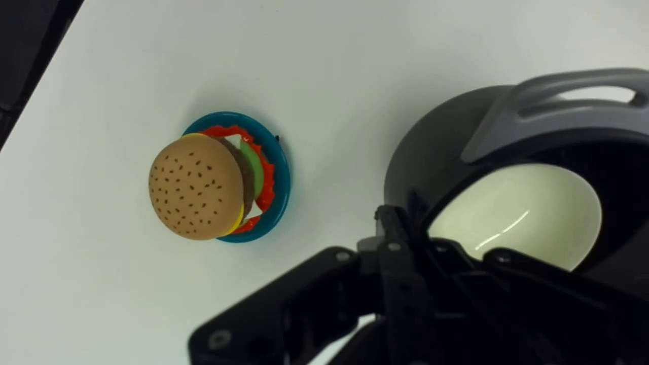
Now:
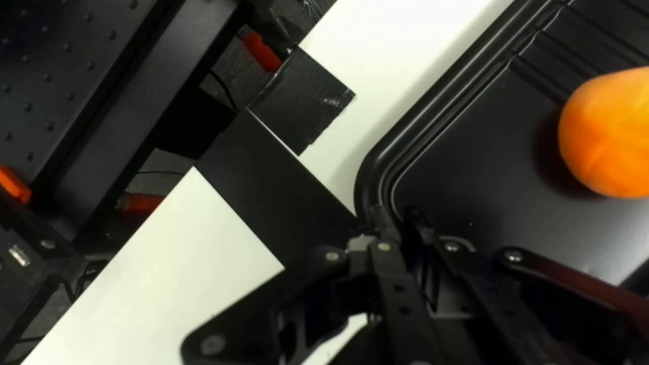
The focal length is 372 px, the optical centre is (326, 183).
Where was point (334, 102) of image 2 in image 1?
out of view
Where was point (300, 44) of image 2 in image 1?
out of view
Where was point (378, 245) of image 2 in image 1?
on the gripper
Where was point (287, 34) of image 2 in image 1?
out of view
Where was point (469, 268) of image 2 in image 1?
on the gripper
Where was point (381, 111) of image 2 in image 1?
out of view
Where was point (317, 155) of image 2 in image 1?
out of view
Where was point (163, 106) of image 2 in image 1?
out of view
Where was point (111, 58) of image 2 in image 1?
out of view
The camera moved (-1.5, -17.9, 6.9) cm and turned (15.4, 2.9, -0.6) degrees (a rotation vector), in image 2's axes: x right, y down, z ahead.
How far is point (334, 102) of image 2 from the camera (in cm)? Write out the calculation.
Match in image 1: out of view, so can't triangulate
Estimated depth: about 22.0 cm
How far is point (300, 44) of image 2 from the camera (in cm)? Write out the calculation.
Match in image 1: out of view, so can't triangulate
Estimated depth: about 22.8 cm
